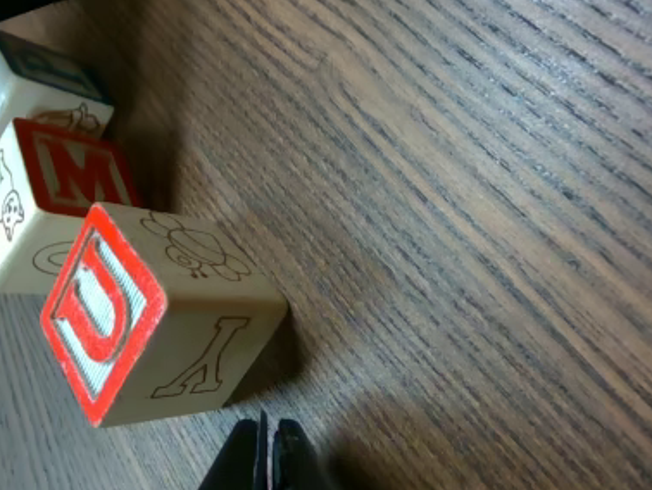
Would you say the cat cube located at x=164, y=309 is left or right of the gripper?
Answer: left
